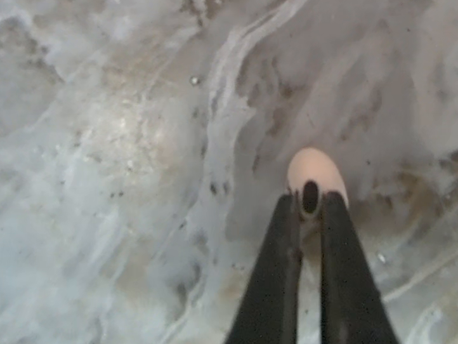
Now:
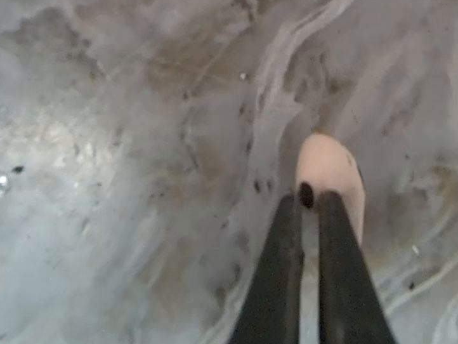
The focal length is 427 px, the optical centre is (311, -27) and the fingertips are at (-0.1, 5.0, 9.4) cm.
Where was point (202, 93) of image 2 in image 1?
[155, 97]
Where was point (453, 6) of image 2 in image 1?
[414, 5]
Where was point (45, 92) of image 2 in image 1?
[10, 96]
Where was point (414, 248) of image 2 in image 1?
[380, 256]
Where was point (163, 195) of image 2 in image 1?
[123, 194]
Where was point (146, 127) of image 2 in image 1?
[103, 129]
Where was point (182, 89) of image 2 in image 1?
[136, 94]
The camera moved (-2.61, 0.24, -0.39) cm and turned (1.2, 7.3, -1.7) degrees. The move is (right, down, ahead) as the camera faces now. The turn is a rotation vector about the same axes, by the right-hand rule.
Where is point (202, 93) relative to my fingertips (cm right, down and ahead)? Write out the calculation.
Match in image 1: (155, 97)
Lens distortion: small
Without the rotation = (155, 97) rotated by (-1.2, -7.3, 1.7) degrees = (85, 109)
Parallax in x = 85 - 202 = -117 px
Pixels from centre = 85 - 311 = -226 px
Depth = (focal length * move right - pixels from centre * move ahead) / parallax = (427 * (-2.61) - (-226) * (-0.39)) / (-117) = (-1114.47 - 88.14) / (-117) = -1202.61 / (-117) = 10.3 cm
Right of the camera ≈ -2.6 cm
Down from the camera ≈ 2.7 cm
Offset = (right, down, depth) - fingertips = (-2.6, 2.7, 10.3) - (-0.1, 5.0, 9.4) = (-2.5, -2.3, 0.9) cm
Would the fingertips close on that exact spot? no
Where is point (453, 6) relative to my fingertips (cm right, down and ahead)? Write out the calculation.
Match in image 1: (414, 5)
Lens distortion: small
Without the rotation = (414, 5) rotated by (-1.2, -7.3, 1.7) degrees = (357, 15)
Parallax in x = 357 - 453 = -96 px
Pixels from centre = 357 - 311 = 46 px
Depth = (focal length * move right - pixels from centre * move ahead) / parallax = (427 * (-2.61) - 46 * (-0.39)) / (-96) = (-1114.47 - (-17.94)) / (-96) = -1096.53 / (-96) = 11.4 cm
Right of the camera = (x - centre x) * depth / focal length = (453 - 311) * 11.4 / 427 = 3.8 cm
Down from the camera = (y - centre y) * depth / focal length = (6 - (-27)) * 11.4 / 427 = 0.9 cm
Offset = (right, down, depth) - fingertips = (3.8, 0.9, 11.4) - (-0.1, 5.0, 9.4) = (3.9, -4.1, 2.0) cm
Would the fingertips close on that exact spot? no
